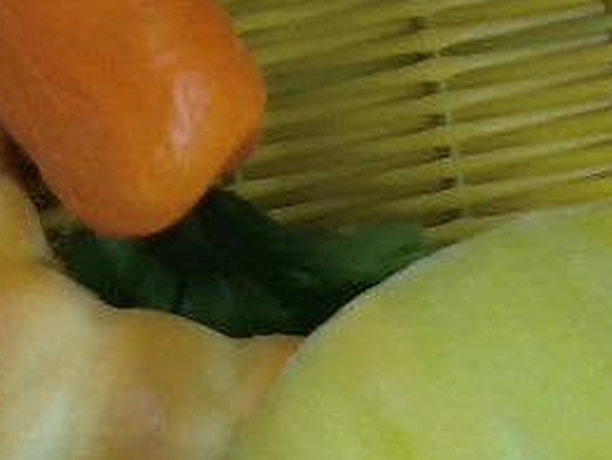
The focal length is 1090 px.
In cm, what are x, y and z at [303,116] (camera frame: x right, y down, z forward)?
(0.0, -2.0, 19.4)

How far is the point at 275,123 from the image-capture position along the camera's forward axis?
19.4 centimetres

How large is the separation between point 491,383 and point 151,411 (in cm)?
5.4

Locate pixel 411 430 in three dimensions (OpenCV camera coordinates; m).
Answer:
(0.013, 0.024, 0.131)

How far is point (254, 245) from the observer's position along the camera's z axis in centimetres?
18.2

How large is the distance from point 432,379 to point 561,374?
16 mm

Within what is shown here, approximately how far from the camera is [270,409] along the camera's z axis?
152 millimetres

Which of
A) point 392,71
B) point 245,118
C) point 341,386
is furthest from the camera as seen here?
point 392,71

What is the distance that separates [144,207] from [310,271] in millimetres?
34

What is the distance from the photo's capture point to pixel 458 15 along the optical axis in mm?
195

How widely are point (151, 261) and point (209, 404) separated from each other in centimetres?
3.2

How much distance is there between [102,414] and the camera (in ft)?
0.517

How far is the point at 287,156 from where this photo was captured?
7.68 inches

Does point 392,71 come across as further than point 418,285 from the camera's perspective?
Yes

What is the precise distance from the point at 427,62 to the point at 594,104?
0.103 ft

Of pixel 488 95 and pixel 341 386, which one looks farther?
pixel 488 95

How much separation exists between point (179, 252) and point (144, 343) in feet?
0.072

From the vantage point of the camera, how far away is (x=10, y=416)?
0.157 metres

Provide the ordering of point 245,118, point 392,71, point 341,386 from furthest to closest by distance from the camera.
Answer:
1. point 392,71
2. point 245,118
3. point 341,386

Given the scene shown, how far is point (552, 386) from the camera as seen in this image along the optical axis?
126mm

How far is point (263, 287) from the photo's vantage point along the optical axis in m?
0.183

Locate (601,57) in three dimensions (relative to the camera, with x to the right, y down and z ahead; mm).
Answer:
(52, -30, 197)
